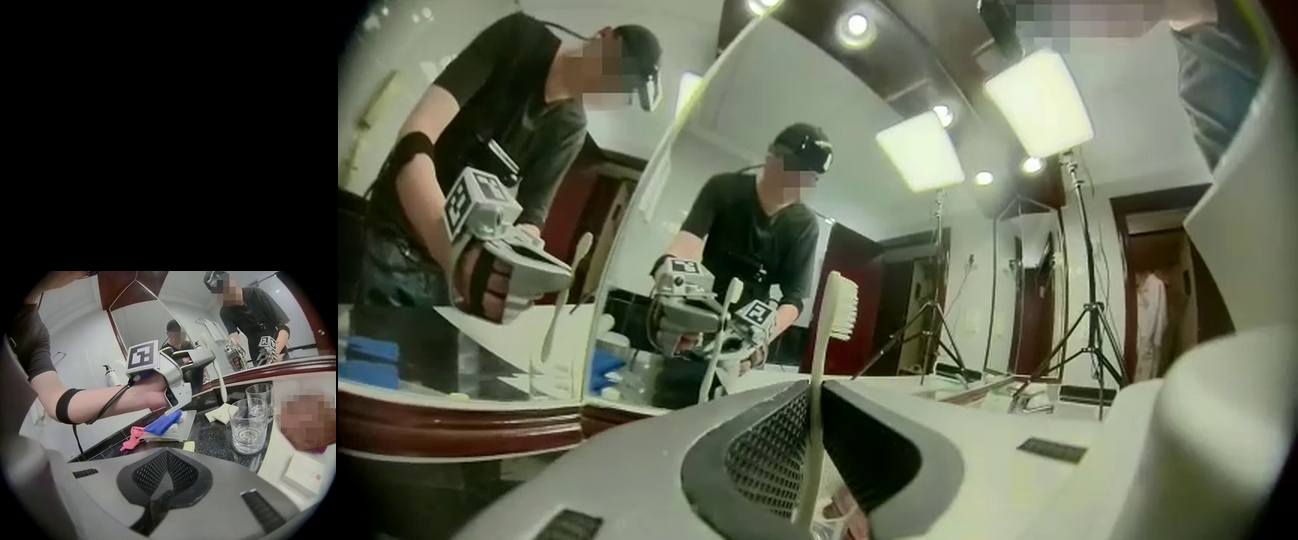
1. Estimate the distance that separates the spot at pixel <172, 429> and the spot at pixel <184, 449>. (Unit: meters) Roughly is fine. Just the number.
0.09
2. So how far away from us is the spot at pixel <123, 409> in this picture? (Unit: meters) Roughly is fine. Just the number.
0.14
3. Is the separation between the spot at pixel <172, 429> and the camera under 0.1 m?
No.
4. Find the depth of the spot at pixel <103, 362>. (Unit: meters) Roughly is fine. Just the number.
0.39
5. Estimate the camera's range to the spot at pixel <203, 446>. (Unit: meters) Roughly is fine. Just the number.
0.20
